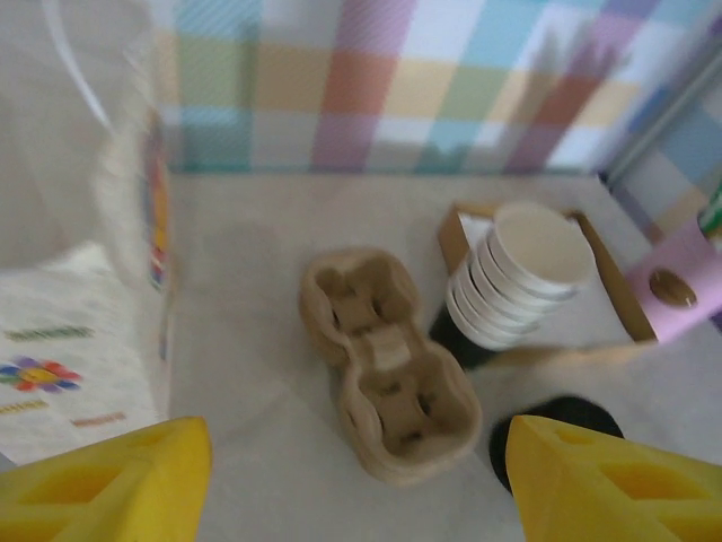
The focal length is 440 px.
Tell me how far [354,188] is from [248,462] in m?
0.39

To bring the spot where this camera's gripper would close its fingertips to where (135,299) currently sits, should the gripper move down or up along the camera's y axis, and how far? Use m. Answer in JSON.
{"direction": "up", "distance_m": 0.021}

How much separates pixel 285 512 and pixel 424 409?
5.83 inches

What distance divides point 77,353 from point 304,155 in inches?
18.16

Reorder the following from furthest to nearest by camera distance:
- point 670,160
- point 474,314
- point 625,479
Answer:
point 670,160 → point 474,314 → point 625,479

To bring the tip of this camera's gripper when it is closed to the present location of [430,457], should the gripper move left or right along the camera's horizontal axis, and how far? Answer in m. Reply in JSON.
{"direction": "right", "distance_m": 0.058}

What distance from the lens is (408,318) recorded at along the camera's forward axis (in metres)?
0.42

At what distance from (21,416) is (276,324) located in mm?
238

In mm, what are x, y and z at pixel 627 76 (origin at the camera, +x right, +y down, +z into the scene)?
(429, -308, 688)

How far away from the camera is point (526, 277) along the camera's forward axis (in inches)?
13.16

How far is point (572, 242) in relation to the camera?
36.8 cm

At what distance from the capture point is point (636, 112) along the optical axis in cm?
76.1

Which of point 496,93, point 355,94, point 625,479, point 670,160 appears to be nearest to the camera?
point 625,479

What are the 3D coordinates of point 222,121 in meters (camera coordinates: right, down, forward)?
(-0.167, -0.191, 0.559)

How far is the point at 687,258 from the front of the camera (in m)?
0.52

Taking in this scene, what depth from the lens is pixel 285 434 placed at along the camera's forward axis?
409 mm

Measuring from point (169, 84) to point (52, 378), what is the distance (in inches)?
14.84

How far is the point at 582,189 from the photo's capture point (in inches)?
31.08

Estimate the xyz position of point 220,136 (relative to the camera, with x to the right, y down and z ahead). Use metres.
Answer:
(-0.174, -0.177, 0.574)

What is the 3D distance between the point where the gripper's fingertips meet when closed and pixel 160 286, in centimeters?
26.2

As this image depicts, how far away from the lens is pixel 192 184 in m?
0.57

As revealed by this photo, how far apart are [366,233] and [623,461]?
0.53 meters

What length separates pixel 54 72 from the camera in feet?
1.02

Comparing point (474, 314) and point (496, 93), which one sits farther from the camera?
point (496, 93)

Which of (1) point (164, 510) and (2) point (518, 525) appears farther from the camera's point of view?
(2) point (518, 525)

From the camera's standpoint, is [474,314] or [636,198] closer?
[474,314]

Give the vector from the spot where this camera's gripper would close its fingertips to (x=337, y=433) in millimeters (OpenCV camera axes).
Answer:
(-17, 118, 329)
